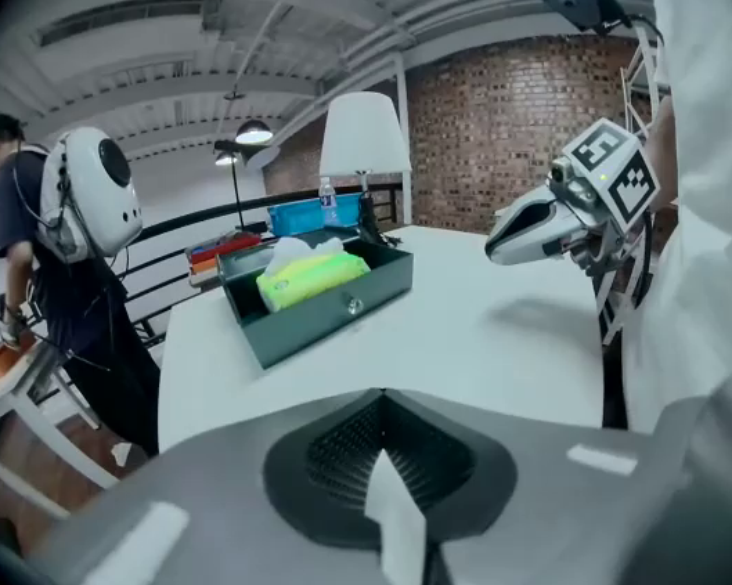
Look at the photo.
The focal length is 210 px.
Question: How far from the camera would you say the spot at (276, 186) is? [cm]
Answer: It's about 474.1 cm away.

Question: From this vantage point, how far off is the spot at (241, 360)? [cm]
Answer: Its depth is about 21.3 cm.

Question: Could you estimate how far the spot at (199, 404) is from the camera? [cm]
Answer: Roughly 15.7 cm from the viewpoint.

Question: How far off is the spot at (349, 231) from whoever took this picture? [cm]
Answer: Roughly 39.4 cm.

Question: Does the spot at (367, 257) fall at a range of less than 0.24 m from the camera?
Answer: No.

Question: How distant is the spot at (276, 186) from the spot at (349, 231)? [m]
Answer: roughly 5.529 m

